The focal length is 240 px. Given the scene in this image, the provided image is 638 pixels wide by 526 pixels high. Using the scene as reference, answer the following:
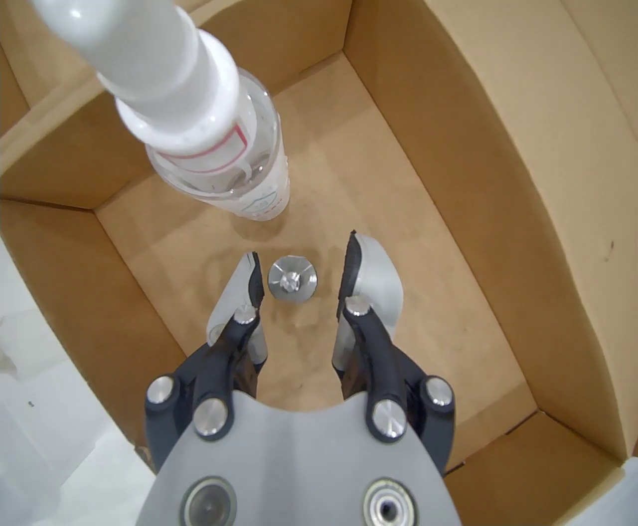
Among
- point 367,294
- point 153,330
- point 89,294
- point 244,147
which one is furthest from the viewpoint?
point 153,330

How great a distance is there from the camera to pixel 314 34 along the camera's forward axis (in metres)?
0.130

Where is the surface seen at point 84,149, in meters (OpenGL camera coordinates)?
(-0.115, 0.053, -0.114)

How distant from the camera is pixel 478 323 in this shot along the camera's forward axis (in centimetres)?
17.1

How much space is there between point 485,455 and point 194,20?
0.329 m

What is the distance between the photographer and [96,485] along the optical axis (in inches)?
6.65

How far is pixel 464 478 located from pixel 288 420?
0.696 feet

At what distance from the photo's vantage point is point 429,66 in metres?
0.110

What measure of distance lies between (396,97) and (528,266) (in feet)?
0.407

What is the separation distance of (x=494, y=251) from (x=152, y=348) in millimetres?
219

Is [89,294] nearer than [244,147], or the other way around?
[244,147]

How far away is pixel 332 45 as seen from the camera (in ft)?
0.479

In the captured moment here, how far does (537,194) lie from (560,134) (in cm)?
4.6

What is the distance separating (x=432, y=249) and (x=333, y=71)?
141mm

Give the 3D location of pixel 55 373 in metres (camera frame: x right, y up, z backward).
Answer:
(-0.197, -0.093, -0.169)

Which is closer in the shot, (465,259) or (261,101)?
(261,101)

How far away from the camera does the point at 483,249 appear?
148mm

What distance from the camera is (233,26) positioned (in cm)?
10.2

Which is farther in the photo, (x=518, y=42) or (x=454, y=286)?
(x=454, y=286)

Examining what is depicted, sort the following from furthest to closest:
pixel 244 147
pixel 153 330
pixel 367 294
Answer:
1. pixel 153 330
2. pixel 367 294
3. pixel 244 147

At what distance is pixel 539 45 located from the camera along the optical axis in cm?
12.3

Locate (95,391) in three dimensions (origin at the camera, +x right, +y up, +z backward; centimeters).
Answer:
(-9.8, -6.3, -10.2)

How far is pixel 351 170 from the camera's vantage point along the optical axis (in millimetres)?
163
